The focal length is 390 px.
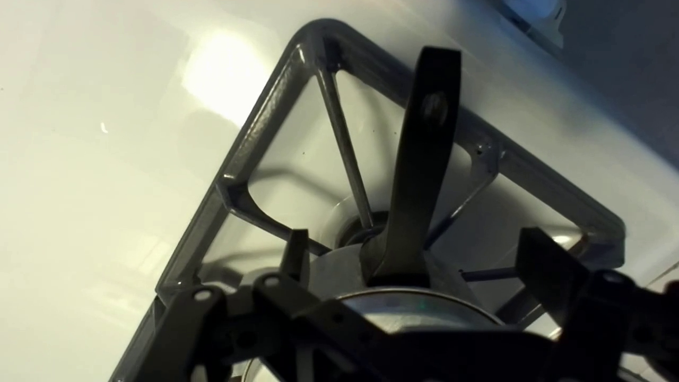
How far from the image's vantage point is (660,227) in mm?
265

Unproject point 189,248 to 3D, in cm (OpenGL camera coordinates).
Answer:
(-10.6, -3.8, -27.1)

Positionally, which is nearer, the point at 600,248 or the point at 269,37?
the point at 269,37

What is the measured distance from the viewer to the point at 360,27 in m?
0.209

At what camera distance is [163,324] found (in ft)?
0.318

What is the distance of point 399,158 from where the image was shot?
0.159 metres

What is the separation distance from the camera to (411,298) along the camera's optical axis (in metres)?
0.186

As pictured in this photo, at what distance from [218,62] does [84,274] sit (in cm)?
21.1

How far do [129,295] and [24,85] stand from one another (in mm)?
174

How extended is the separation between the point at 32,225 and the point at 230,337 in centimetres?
26.5

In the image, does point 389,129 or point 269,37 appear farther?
point 389,129

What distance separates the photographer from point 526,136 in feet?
0.768

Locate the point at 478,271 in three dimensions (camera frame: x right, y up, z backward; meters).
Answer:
(0.090, -0.051, -0.256)

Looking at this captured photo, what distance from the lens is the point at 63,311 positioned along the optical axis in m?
0.331

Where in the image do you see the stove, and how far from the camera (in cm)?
[133, 133], 25.4 cm

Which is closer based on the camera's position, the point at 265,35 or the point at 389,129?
the point at 265,35

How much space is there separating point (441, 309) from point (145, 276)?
0.796 ft

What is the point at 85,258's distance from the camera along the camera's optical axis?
0.305m
